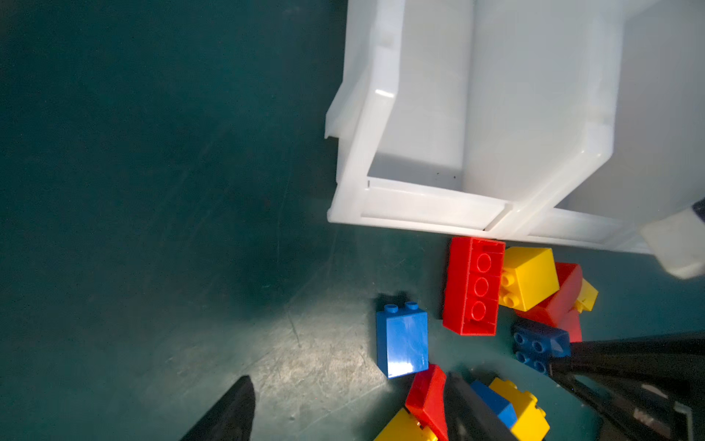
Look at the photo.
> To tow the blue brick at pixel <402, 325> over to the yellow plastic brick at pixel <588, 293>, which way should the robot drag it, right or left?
right
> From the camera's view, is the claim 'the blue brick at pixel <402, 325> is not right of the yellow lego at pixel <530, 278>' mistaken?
no
